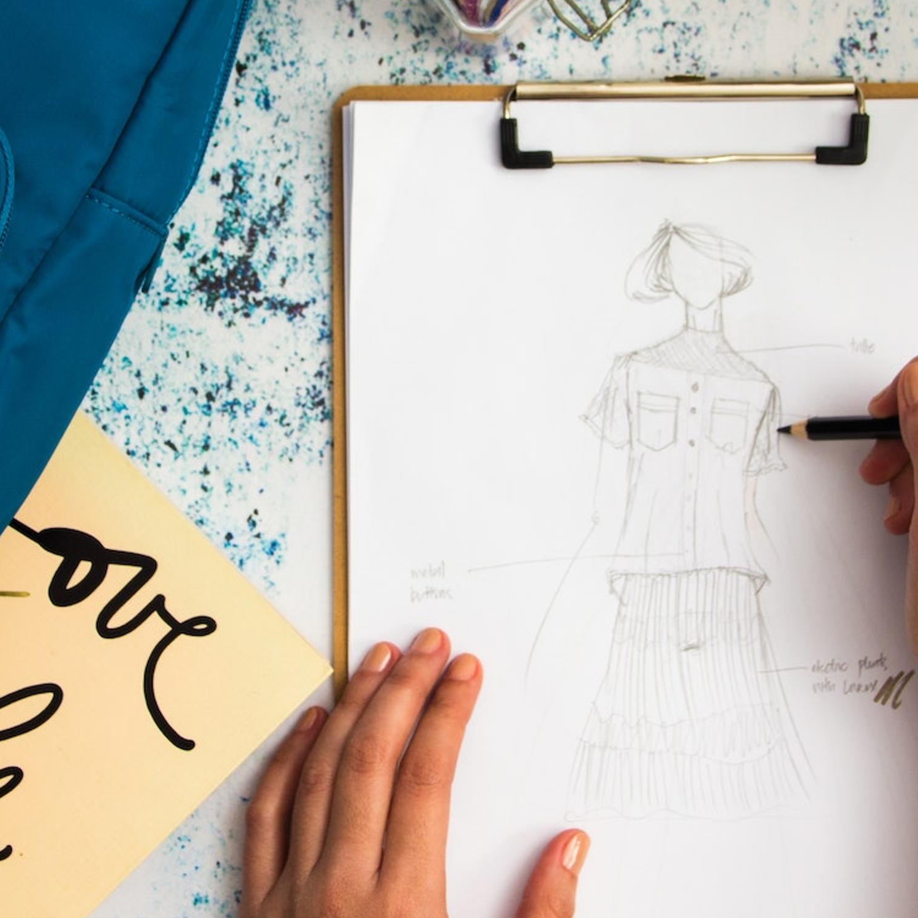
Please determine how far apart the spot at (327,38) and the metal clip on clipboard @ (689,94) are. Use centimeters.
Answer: It's about 12.5 cm.
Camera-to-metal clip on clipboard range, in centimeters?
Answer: The camera is 53.1 cm from the metal clip on clipboard.
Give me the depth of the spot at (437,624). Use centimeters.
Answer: The depth is 52.8 cm.
